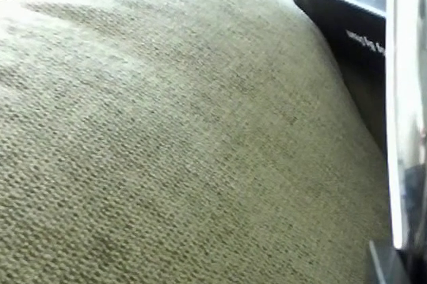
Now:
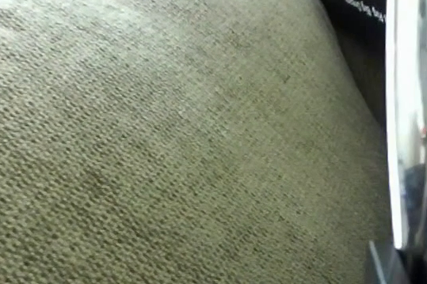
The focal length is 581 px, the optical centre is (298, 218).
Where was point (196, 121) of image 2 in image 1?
[204, 174]
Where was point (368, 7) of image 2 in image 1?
[372, 43]
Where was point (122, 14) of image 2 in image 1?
[126, 64]
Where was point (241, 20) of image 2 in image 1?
[245, 62]
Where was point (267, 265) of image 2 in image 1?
out of view
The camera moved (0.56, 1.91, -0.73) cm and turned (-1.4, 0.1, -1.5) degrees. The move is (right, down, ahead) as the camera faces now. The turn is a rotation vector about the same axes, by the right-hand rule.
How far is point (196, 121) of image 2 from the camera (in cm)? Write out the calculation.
In image 1: (204, 174)
Lens distortion: small
Without the rotation = (204, 174) rotated by (1.4, -0.1, 1.5) degrees = (204, 157)
Shift in y = 157 - 121 = 36 px
Pixels from centre = 157 - 218 = -61 px
Depth = (focal length * move down - pixels from centre * move ahead) / shift = (581 * 1.91 - (-61) * (-0.73)) / 36 = (1109.71 - 44.53) / 36 = 1065.18 / 36 = 29.6 cm
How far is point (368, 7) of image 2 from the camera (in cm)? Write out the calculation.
In image 1: (372, 43)
Lens distortion: small
Without the rotation = (372, 43) rotated by (1.4, -0.1, 1.5) degrees = (376, 29)
Shift in y = 29 - 7 = 22 px
Pixels from centre = 29 - 218 = -189 px
Depth = (focal length * move down - pixels from centre * move ahead) / shift = (581 * 1.91 - (-189) * (-0.73)) / 22 = (1109.71 - 137.97) / 22 = 971.74 / 22 = 44.2 cm
